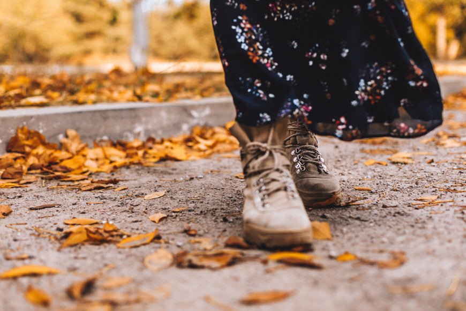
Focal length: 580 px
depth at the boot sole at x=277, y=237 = 84.3 cm
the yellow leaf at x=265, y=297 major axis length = 6.5 cm
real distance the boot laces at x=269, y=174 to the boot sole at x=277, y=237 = 12.0 cm
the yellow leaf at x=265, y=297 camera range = 71.8 cm
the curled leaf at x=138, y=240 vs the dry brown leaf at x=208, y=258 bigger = the dry brown leaf
